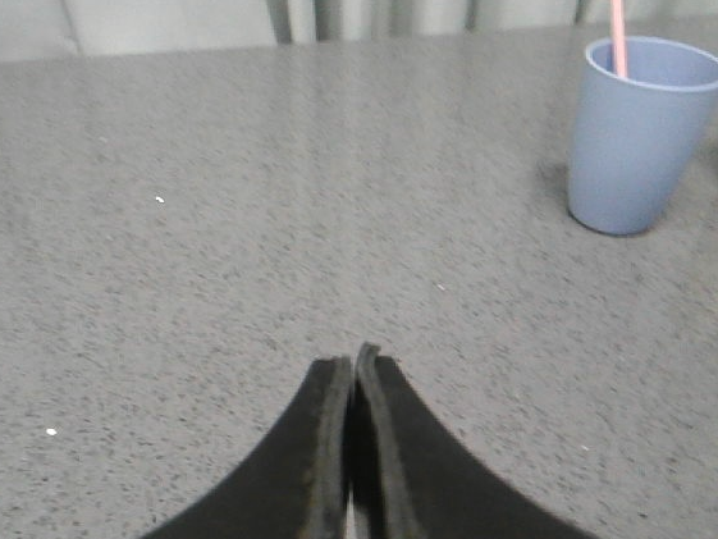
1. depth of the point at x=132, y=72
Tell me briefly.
The depth of the point at x=132, y=72 is 591 millimetres.
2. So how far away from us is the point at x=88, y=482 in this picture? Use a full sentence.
The z-distance from the camera to the point at x=88, y=482 is 265 millimetres.
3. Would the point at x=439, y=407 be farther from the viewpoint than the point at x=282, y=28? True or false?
false
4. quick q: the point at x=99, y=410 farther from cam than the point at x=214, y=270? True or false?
false
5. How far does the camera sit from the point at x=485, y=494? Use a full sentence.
The estimated depth of the point at x=485, y=494 from the camera is 71 millimetres.
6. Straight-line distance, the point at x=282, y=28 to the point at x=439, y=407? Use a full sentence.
The actual distance between the point at x=282, y=28 and the point at x=439, y=407 is close to 502 millimetres.
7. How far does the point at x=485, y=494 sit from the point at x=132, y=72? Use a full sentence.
As the crow flies, the point at x=132, y=72 to the point at x=485, y=494 is 606 millimetres.
